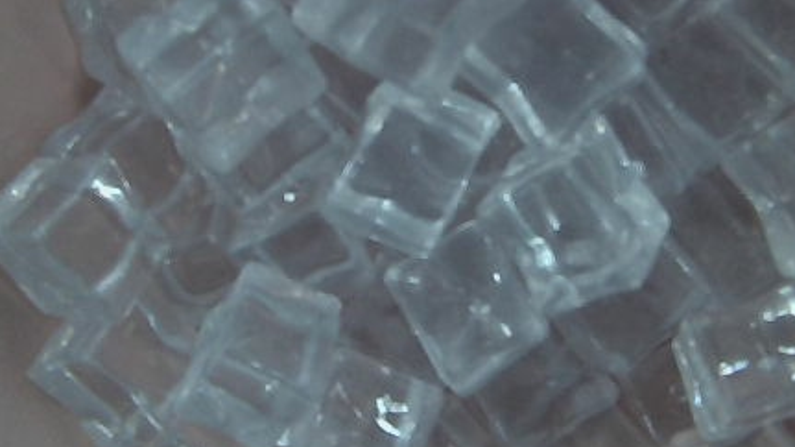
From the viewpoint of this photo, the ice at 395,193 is 6 inches away.
